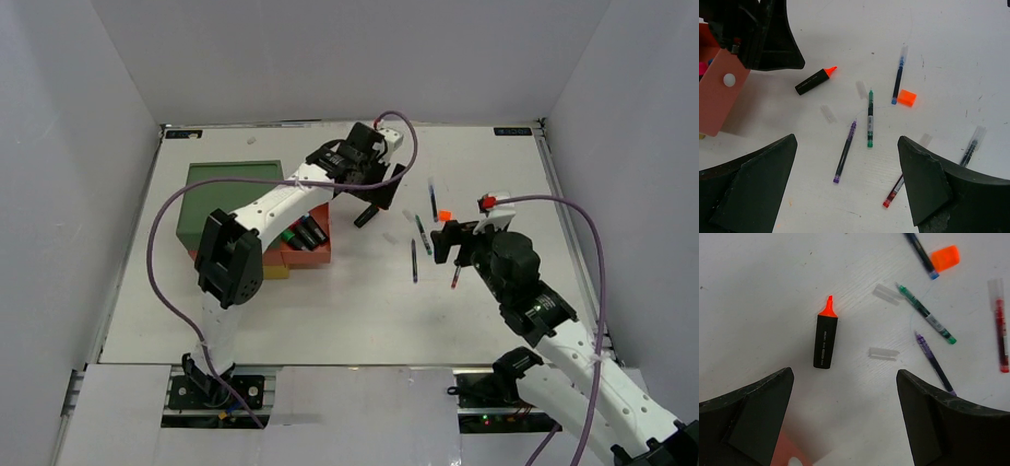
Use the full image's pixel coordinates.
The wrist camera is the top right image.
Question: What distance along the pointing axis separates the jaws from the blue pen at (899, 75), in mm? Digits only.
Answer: 234

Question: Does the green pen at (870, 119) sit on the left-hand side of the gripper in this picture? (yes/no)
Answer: No

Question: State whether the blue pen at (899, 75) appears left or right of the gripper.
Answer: right

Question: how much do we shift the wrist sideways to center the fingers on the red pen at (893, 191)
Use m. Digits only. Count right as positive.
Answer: +0.068

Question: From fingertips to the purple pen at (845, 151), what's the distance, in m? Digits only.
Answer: 0.193

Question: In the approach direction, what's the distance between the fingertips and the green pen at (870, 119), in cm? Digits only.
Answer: 14.3

